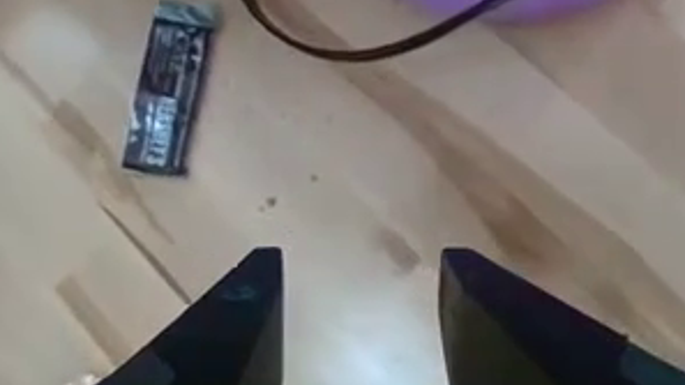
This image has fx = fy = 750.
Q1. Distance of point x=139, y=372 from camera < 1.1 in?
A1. No.

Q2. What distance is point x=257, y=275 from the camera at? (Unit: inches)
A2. Roughly 3.7 in.

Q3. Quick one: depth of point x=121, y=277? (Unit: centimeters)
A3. I'd estimate 34.0 cm.

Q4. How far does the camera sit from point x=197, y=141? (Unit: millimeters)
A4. The camera is 337 mm from point x=197, y=141.

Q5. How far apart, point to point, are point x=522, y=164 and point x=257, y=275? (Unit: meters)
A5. 0.227 m

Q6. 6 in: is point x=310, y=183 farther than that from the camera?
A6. Yes.

